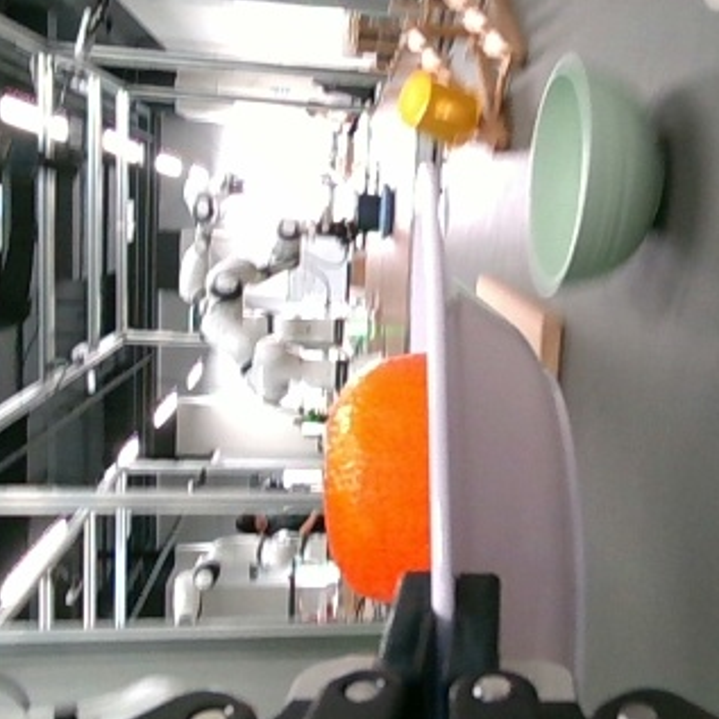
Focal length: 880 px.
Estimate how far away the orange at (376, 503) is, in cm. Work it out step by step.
Physical size ~ 6.1 cm
Edge pixels: (376, 364), (376, 599)
Apparent size = 599 - 364 = 235 px
Depth = focal length * physical size / apparent size = 880 * 6.1 / 235 = 22.8 cm
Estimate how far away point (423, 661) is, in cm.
13.1
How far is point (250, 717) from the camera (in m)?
0.111
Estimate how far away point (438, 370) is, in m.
0.174
